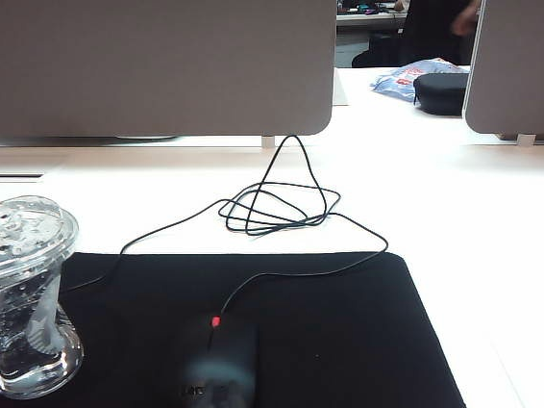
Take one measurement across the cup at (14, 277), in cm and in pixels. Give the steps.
Actual span: about 12.7 cm
Edges: (11, 200), (21, 399)
Span in pixels = sqrt((21 - 11)^2 + (399 - 200)^2) = 199 px
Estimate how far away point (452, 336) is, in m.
0.324
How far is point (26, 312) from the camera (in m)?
0.246
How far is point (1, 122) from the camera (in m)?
0.733
